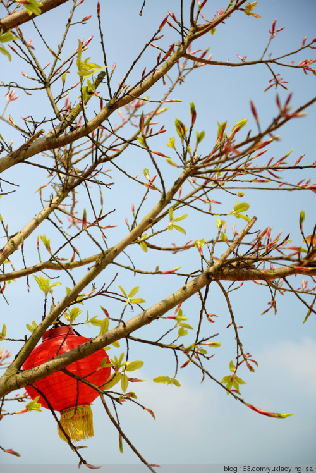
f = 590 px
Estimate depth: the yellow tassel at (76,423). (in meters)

1.939 m

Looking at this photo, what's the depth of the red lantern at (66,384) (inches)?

74.0 in

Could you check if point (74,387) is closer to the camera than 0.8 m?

No

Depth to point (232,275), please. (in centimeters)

184.4 cm

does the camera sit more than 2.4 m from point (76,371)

No

